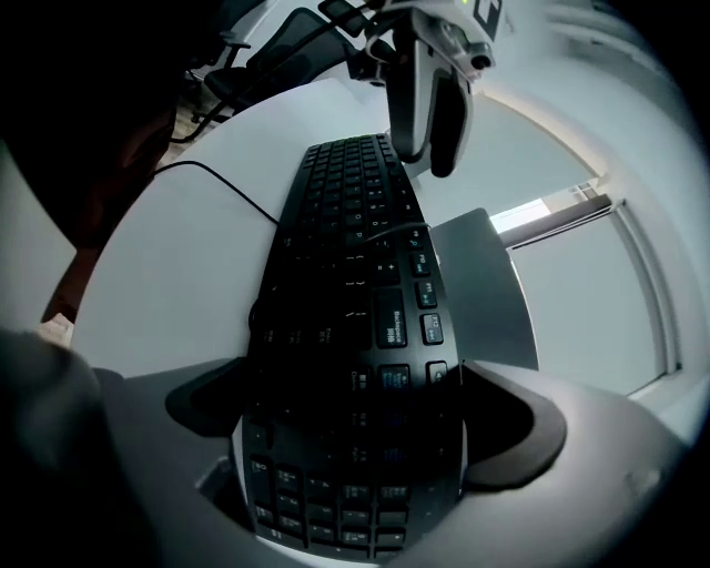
Which is the more faraway one, the point at column 475, row 302 or the point at column 476, row 163?
the point at column 476, row 163

Give a pixel on a keyboard, and its distance along the optical axis in mm. If something is missing from the image, reply 'N/A'.
column 355, row 255, 116mm

